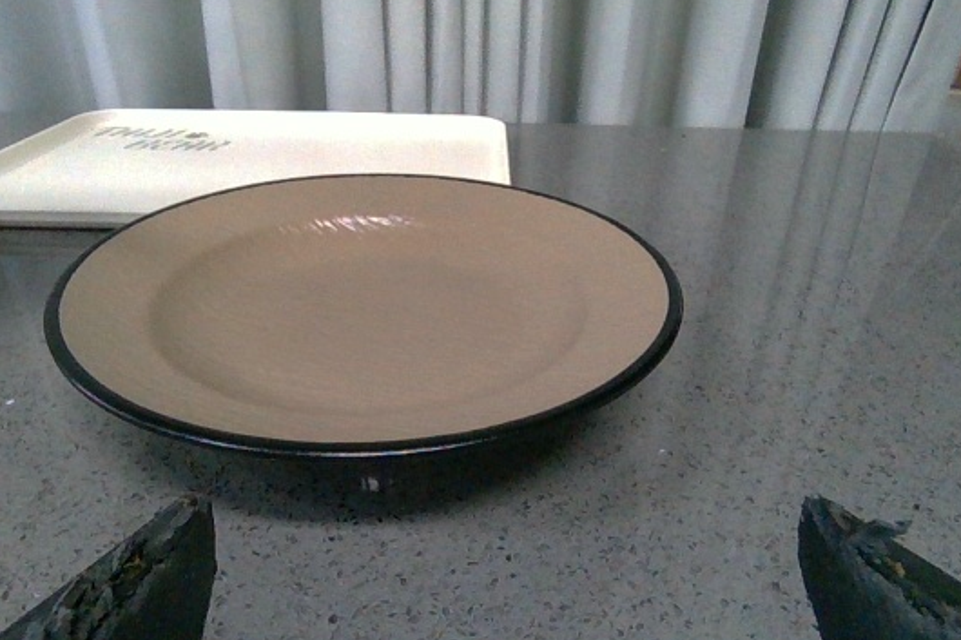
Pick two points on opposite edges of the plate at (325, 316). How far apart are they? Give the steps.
Real size ≈ 21.0 cm
Opposite edges: (45, 327), (680, 303)
Apparent size = √((680 − 45)² + (327 − 303)²) = 635 px
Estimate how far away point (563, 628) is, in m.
0.190
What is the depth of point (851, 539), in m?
0.089
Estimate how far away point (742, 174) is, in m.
0.561
